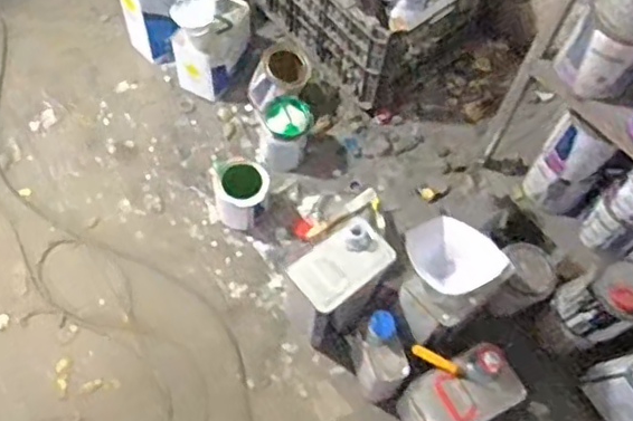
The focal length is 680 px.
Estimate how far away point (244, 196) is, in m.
1.353
